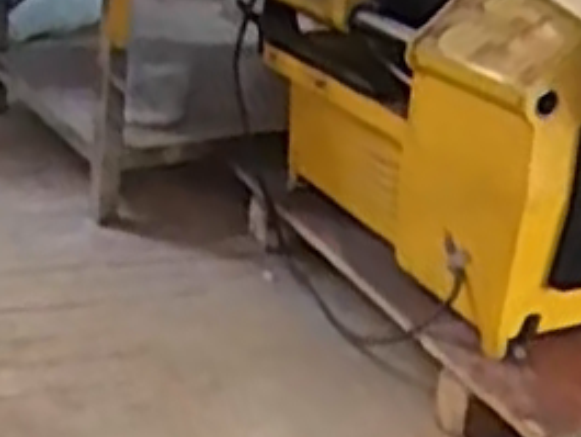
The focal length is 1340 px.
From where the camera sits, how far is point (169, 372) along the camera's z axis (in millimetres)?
1449

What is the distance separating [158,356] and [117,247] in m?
0.300

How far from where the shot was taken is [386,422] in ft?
4.374

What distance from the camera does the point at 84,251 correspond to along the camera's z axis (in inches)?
68.40

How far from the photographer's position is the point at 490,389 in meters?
1.332

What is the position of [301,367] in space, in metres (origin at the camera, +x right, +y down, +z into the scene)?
(0.011, 0.154, 1.412)

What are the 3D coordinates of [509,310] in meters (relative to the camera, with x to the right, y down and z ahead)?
(0.215, 0.090, 1.344)

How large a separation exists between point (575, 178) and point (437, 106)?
6.10 inches

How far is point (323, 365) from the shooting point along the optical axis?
140.3 centimetres

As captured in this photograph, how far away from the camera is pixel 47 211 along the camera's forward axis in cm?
181.6

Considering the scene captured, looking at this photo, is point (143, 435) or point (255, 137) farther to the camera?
point (255, 137)

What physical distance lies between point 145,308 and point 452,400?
15.73 inches

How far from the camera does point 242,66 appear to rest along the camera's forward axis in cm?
176.3

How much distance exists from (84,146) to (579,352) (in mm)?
895

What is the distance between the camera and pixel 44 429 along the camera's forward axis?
4.448ft

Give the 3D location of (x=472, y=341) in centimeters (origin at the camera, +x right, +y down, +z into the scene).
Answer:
(17.9, 12.0, 134.5)

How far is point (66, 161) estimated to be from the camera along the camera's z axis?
6.511 ft

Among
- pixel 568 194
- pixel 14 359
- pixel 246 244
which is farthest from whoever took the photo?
pixel 246 244

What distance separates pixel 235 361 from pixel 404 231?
228 millimetres

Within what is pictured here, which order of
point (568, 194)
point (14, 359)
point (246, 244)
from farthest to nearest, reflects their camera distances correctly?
point (246, 244) → point (14, 359) → point (568, 194)

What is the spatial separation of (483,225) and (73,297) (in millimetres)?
498

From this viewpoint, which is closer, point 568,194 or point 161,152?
point 568,194
